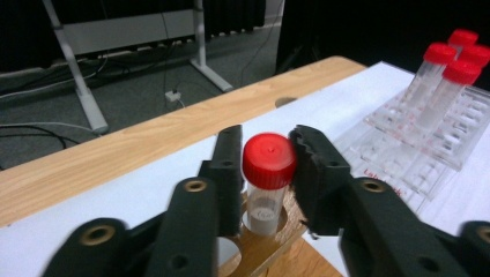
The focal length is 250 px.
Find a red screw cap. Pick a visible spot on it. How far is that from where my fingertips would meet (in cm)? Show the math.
Where the fingertips would meet: pixel (266, 155), depth ≈ 11.4 cm
Red screw cap: pixel (461, 72), depth ≈ 18.1 cm
Forward = object depth - fingertip depth = 18.1 - 11.4 = 6.7 cm
Right of the fingertips ≈ 14.8 cm
Down from the fingertips ≈ -5.6 cm
Total distance = √(forward² + right² + down²) = √(6.7² + 14.8² + (-5.6)²) = 17.2 cm
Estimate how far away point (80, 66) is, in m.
1.635
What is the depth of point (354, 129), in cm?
32.4
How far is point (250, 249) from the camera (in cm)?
10.8
